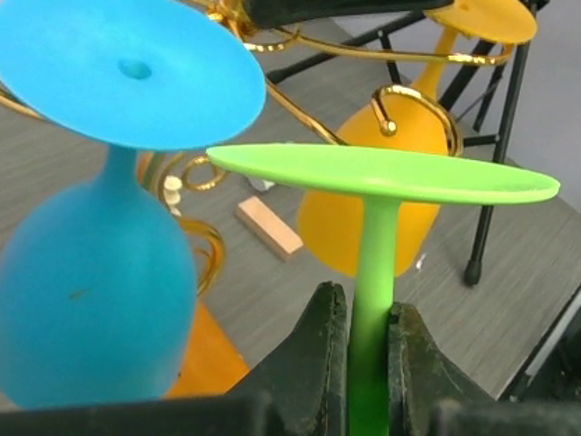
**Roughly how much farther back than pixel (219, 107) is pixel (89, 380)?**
63 millimetres.

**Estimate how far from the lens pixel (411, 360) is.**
96 millimetres.

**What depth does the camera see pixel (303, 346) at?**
105 millimetres.

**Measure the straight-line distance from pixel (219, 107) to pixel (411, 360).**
106 millimetres.

